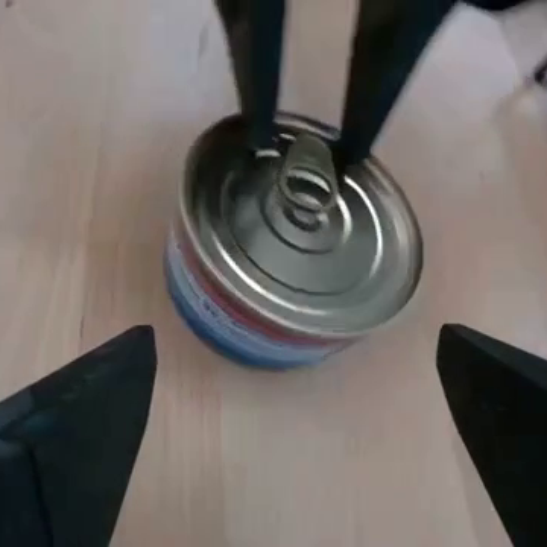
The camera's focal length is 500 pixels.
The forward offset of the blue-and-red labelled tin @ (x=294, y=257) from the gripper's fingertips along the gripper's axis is 48 mm.
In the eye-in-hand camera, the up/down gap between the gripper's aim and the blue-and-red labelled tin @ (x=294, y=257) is 7 mm up.
